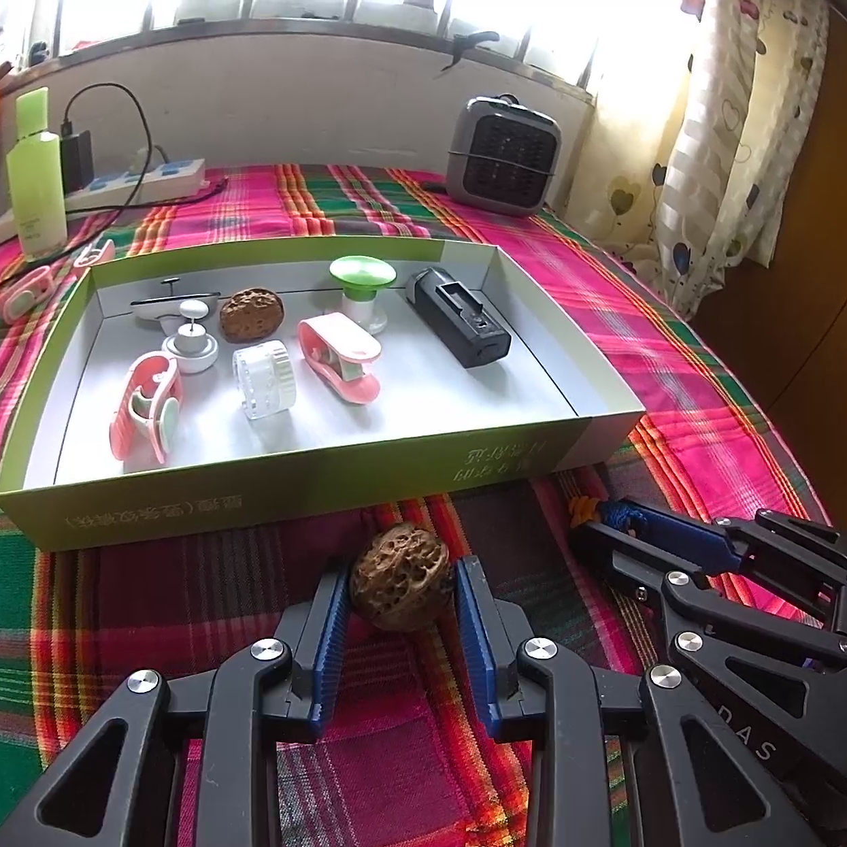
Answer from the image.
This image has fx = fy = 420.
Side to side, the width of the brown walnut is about 3 centimeters.
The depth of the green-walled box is 12 centimeters.
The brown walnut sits 11 centimeters from the camera.
